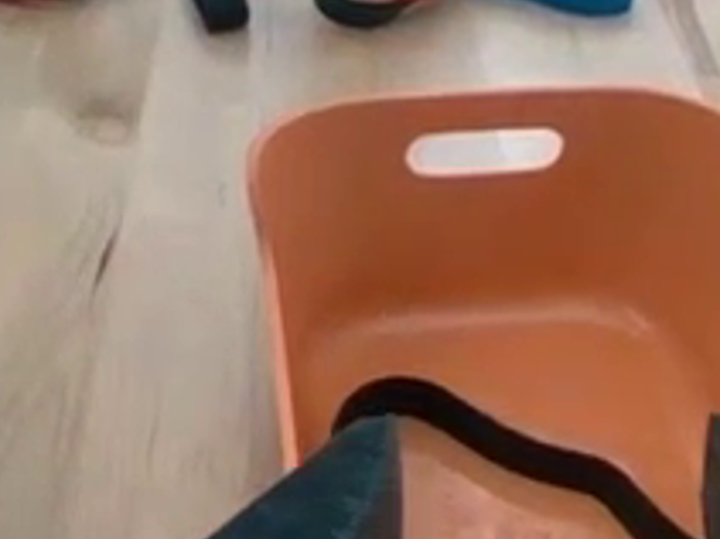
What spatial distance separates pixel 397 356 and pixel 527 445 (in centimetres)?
5.4

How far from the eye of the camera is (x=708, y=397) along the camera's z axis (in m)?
0.326

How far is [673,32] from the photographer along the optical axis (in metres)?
0.514

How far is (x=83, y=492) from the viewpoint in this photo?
309 millimetres

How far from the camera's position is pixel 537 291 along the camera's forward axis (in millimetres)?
358

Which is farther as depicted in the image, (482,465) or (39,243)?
(39,243)

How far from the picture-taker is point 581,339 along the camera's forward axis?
13.86 inches

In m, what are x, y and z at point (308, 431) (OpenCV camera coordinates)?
(-0.014, 0.047, 0.321)

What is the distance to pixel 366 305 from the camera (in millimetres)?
349

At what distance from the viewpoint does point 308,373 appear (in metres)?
0.336

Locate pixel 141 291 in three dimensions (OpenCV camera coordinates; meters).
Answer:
(-0.071, 0.007, 0.371)

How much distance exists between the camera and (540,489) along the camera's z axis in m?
0.308

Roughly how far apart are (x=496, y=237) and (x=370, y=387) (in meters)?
0.062

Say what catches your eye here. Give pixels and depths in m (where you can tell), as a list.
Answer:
- red-orange plastic tub (612, 363): 0.344 m
- wavy black band (551, 472)

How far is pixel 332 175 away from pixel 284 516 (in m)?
0.244

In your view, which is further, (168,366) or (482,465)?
(168,366)

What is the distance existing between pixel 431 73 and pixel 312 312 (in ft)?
0.582
